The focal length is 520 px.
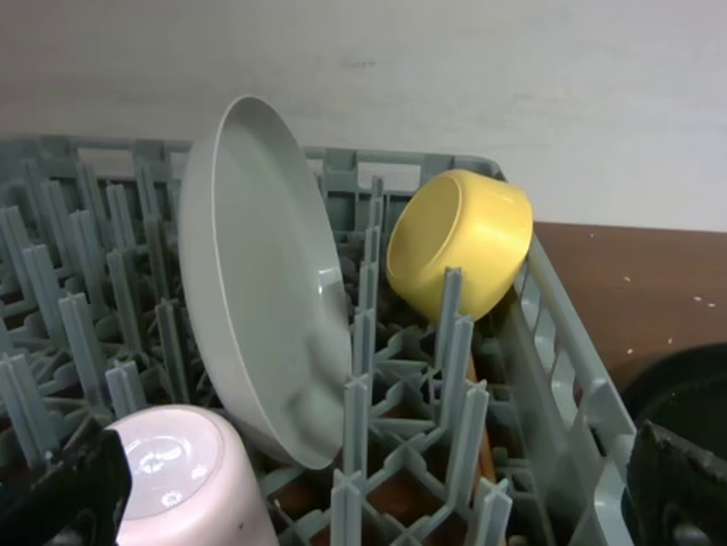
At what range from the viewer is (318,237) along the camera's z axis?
1.157 feet

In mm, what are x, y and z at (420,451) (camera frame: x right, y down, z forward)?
(33, 103, 296)

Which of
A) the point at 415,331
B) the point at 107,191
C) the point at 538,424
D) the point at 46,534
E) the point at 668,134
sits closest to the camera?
the point at 46,534

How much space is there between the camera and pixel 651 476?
87mm

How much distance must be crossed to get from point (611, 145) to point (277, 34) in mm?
388

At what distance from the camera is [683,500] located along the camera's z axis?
0.078 metres

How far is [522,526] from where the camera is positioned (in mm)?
259

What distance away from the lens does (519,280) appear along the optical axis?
353 millimetres

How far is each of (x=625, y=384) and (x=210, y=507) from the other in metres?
0.314

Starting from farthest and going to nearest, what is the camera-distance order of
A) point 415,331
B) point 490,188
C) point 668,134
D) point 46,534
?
point 668,134, point 415,331, point 490,188, point 46,534

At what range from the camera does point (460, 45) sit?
21.07 inches

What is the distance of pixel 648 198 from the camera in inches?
23.82

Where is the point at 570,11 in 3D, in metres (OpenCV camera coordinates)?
(0.210, -0.265, 0.512)

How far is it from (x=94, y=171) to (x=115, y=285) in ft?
0.727

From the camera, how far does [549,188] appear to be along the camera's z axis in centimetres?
60.8

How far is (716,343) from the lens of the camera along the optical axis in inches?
15.21

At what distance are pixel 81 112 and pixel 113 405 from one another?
0.436 meters

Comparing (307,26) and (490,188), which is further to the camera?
(307,26)

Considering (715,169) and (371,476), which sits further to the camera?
(715,169)

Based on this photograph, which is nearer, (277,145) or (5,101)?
(277,145)

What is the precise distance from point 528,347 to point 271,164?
19.1cm

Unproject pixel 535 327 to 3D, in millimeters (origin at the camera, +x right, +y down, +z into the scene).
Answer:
(103, 32, 304)

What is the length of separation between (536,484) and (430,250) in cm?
15.3
